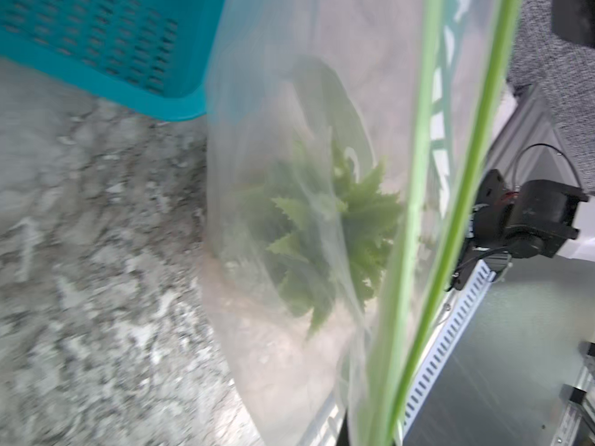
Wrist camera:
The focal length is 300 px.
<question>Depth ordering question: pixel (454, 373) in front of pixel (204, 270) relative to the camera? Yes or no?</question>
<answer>No</answer>
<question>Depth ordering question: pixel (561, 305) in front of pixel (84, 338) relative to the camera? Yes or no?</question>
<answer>No</answer>
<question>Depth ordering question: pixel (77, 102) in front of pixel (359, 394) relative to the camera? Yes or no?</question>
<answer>No</answer>
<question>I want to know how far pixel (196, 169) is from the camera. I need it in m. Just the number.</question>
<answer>0.322</answer>
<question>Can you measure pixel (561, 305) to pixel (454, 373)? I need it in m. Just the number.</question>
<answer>0.327</answer>
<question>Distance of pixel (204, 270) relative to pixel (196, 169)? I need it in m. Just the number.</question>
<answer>0.093</answer>
